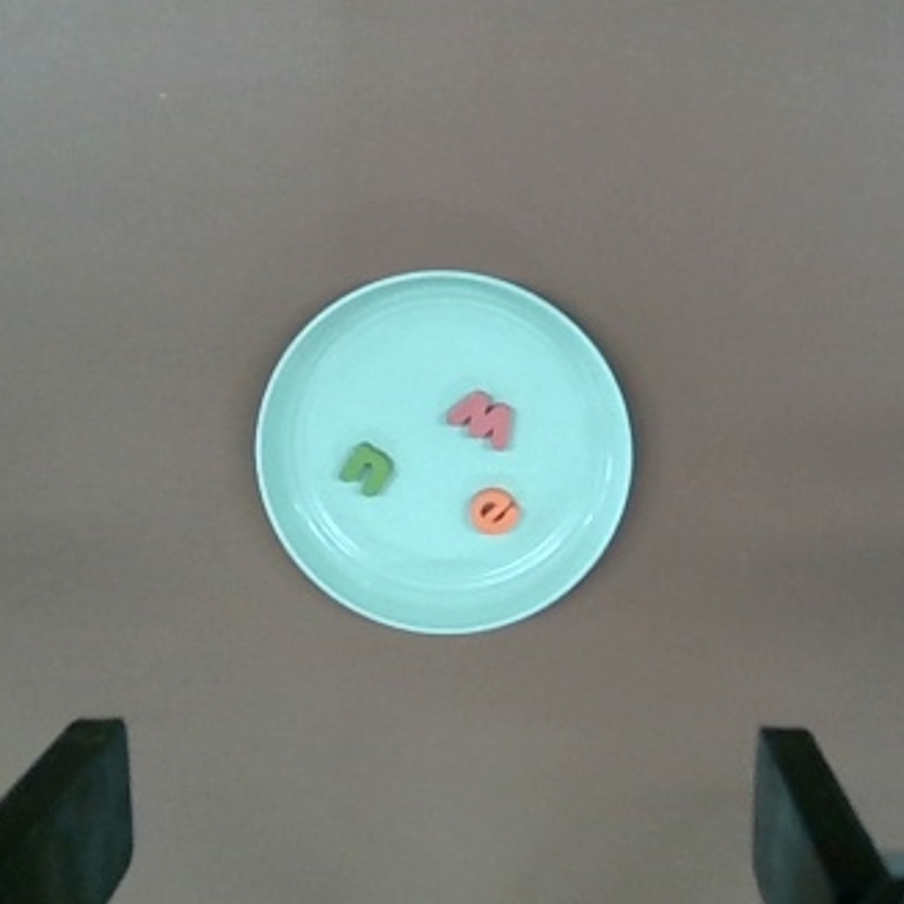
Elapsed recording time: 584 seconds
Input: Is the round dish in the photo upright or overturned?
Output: Upright
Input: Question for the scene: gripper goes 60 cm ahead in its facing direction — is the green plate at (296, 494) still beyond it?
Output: no
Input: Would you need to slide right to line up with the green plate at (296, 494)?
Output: no
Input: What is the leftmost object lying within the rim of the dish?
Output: It is a small green piece shaped like a letter "n".
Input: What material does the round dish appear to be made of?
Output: Apparently smooth plastic
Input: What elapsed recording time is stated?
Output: The stated elapsed recording time is 584 seconds.
